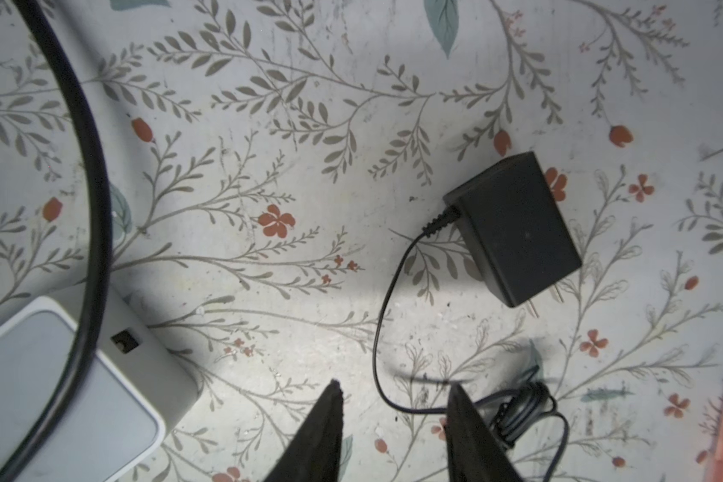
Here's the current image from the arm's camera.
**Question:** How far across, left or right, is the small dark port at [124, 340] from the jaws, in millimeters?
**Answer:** 113 mm left

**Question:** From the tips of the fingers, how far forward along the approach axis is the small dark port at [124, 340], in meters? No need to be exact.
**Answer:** 0.03 m

